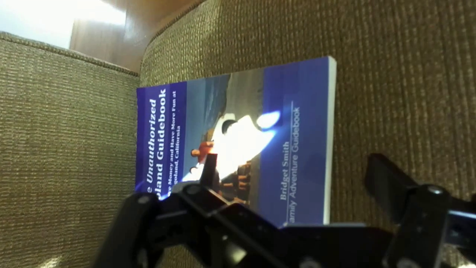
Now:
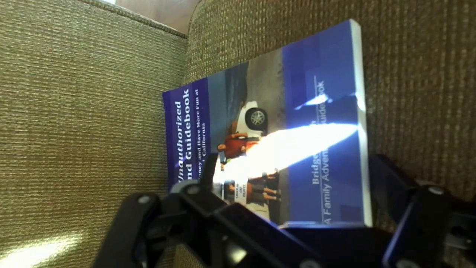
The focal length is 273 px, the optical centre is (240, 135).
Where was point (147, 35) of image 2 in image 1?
[101, 75]
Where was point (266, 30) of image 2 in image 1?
[204, 65]
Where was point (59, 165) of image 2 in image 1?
[12, 202]
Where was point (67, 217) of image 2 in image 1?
[21, 255]
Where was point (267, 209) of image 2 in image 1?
hidden
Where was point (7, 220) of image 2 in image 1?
out of view
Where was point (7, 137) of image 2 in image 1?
out of view
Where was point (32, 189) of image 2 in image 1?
out of view
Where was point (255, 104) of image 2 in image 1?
moved
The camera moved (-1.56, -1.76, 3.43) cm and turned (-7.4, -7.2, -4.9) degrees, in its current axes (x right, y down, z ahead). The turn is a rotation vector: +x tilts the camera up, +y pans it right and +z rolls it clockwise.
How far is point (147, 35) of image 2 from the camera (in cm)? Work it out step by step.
Match in image 1: (101, 75)
Lens distortion: small
With the camera's turn undone = (101, 75) rotated by (7.4, 7.2, 4.9) degrees = (144, 31)
Shift in y = 31 − 35 = -4 px, too small to triangulate
Depth by eye ≈ 29.8 cm
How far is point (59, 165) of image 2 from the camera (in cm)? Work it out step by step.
Match in image 1: (12, 202)
Lens distortion: small
With the camera's turn undone = (12, 202) rotated by (7.4, 7.2, 4.9) degrees = (65, 145)
Shift in y = 145 − 165 = -20 px
Pixels from centre = 145 − 135 = 10 px
Depth = (focal length × move down − pixels from centre × move ahead) / shift = (273 × (-1.76) − 10 × 3.43) / (-20) = (-480.48 − 34.3) / (-20) = -514.78 / (-20) = 25.7 cm
